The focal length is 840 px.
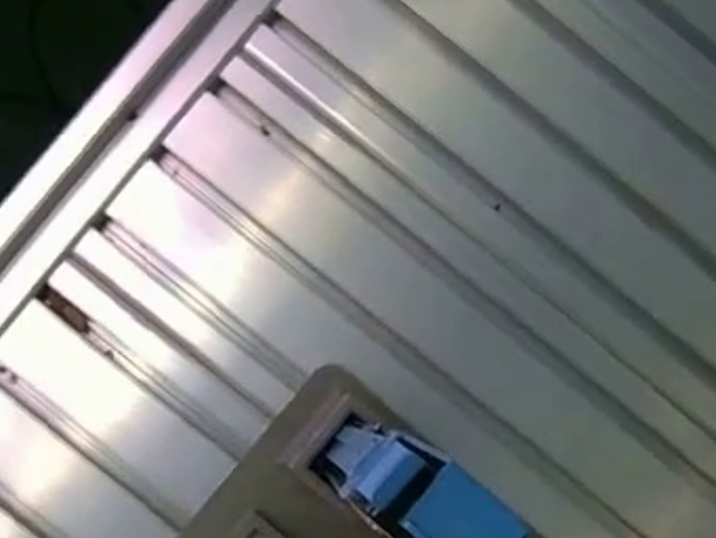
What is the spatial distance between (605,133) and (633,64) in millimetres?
35

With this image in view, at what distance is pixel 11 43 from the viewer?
1.196 meters

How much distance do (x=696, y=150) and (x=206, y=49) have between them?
8.99 inches

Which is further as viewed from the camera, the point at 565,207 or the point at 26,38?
the point at 26,38

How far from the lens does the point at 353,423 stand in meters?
0.322

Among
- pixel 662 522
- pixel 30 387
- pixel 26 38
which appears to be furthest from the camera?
pixel 26 38

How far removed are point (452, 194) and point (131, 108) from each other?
0.150 m

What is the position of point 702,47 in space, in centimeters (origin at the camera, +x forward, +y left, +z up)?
(41.3, -15.8, 10.1)

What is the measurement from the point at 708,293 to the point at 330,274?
173mm

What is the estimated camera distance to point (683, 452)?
0.383m

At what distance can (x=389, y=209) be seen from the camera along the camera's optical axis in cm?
38.3

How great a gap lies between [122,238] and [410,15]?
166mm

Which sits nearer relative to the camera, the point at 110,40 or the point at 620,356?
the point at 620,356

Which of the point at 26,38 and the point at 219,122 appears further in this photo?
the point at 26,38

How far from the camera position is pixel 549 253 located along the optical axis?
391 mm

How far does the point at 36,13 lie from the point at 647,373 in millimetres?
1097

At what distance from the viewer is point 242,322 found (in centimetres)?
36.6

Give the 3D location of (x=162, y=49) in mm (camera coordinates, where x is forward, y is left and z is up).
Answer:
(378, 88, 98)

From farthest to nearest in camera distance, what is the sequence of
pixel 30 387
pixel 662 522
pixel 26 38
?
pixel 26 38
pixel 662 522
pixel 30 387

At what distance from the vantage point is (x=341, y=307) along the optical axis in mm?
375

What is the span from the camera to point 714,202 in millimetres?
402

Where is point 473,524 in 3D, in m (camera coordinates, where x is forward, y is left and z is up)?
(0.207, -0.029, -0.064)

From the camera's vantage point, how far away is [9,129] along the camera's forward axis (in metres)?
1.177
